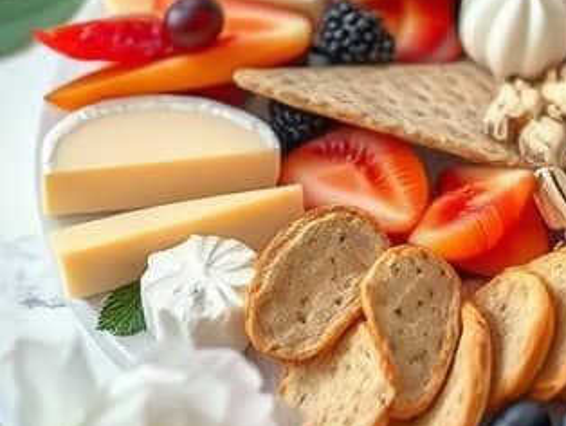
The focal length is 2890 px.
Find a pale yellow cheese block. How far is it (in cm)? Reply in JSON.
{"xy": [163, 230], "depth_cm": 101.7}
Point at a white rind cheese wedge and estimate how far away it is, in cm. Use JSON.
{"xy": [154, 154], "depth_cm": 104.0}
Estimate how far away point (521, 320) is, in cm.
97.5
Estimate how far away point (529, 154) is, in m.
1.031
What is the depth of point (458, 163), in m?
1.056
